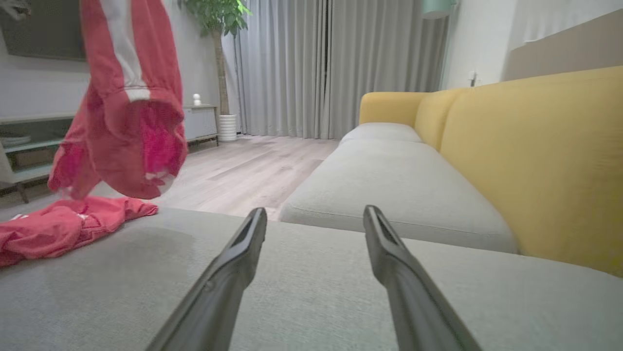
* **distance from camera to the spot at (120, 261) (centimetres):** 32
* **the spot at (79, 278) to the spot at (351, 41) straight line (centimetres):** 377
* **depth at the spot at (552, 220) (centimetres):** 46
